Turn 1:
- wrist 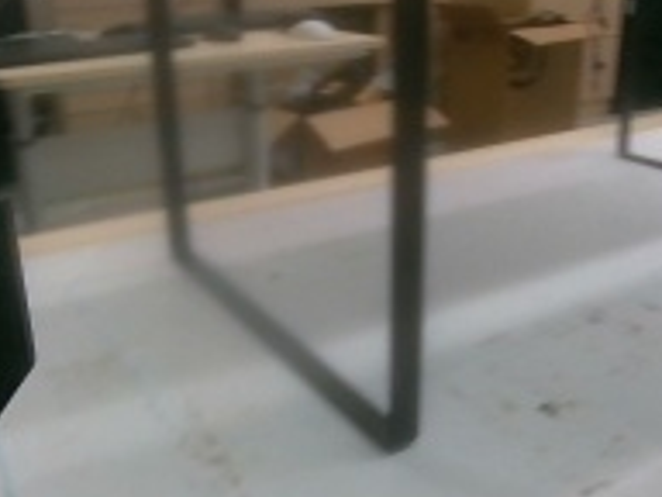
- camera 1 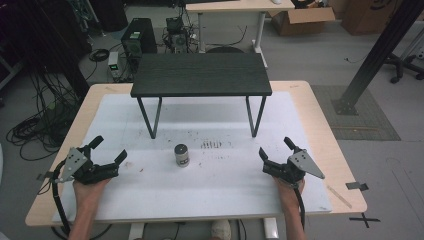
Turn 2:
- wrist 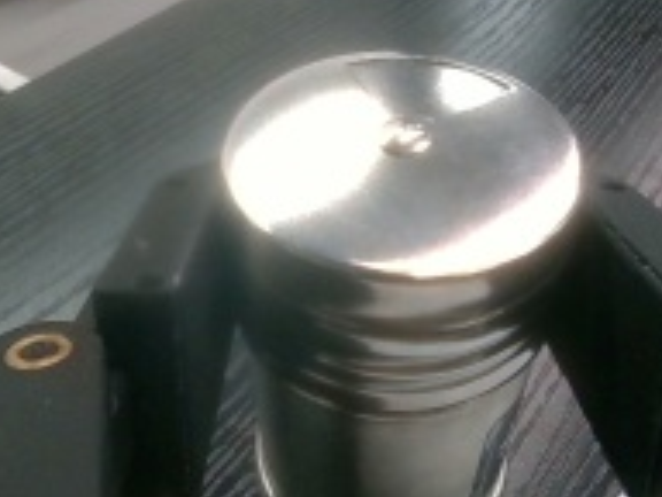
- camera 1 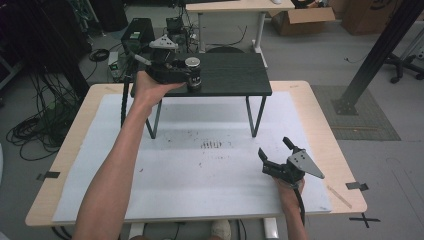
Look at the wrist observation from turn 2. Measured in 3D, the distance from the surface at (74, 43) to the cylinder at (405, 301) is 194.6 cm.
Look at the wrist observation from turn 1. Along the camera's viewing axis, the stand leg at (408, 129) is 20.2 cm out.
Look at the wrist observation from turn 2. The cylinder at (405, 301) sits 6.6 cm from the camera.
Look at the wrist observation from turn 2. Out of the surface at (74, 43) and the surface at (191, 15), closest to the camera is the surface at (191, 15).
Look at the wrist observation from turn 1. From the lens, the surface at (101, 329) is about 31.5 cm away.
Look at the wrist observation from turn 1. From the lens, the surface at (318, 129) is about 227.2 cm away.
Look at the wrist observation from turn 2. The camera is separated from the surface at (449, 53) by 23.7 cm.
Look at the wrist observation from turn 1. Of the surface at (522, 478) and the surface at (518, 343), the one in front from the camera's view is the surface at (522, 478).
